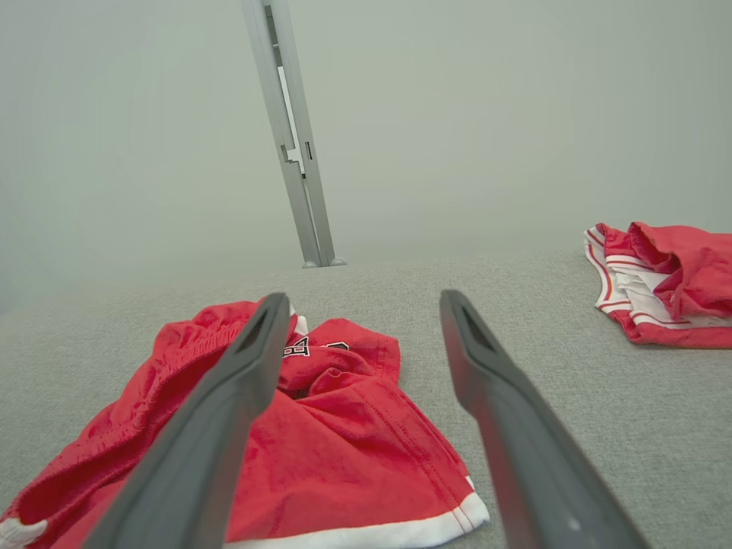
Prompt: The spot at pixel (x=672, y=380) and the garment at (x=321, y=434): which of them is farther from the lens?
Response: The spot at pixel (x=672, y=380).

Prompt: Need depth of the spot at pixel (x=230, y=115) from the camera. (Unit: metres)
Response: 0.74 metres.

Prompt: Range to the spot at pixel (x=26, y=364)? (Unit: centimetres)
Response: 39 centimetres.

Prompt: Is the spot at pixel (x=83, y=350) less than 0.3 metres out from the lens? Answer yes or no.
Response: No.

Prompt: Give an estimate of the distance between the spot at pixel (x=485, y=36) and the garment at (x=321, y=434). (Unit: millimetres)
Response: 703 millimetres.

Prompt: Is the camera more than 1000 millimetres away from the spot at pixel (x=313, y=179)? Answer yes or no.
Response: No.

